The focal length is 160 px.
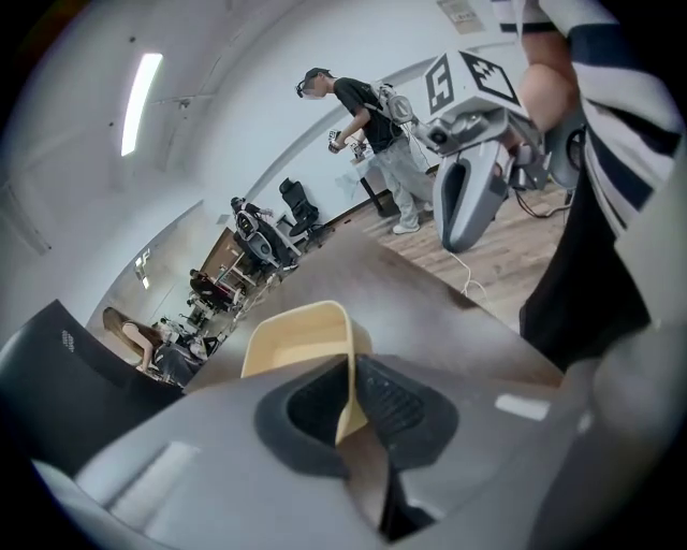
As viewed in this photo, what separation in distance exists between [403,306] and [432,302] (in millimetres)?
37

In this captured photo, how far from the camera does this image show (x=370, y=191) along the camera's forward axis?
208.2cm

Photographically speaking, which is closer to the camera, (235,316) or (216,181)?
(216,181)

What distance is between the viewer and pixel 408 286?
217 mm

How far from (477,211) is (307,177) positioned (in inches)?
115.69

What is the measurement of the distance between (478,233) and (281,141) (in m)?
3.00

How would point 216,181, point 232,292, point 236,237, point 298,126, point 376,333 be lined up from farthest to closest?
1. point 232,292
2. point 236,237
3. point 216,181
4. point 298,126
5. point 376,333

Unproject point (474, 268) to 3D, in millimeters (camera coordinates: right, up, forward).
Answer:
(868, 39, 940)

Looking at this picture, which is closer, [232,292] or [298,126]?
[298,126]

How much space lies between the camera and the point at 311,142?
2037 mm

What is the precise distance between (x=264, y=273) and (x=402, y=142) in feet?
12.64

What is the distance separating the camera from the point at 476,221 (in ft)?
0.34

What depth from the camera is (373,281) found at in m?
0.26

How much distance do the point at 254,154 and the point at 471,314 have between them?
3.32 m

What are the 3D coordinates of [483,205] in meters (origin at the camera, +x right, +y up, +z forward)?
(0.102, 0.051, 0.095)

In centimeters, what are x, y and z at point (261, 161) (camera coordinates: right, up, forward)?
(-145.6, 190.2, 224.0)

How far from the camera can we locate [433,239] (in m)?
1.34

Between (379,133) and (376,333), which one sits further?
(379,133)

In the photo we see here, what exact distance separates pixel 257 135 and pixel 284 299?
300.1cm

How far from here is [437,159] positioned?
194.8 cm

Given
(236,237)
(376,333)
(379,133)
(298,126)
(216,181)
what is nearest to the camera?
(376,333)

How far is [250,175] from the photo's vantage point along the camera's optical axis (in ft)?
7.93

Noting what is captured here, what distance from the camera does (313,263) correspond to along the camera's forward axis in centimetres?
45.5
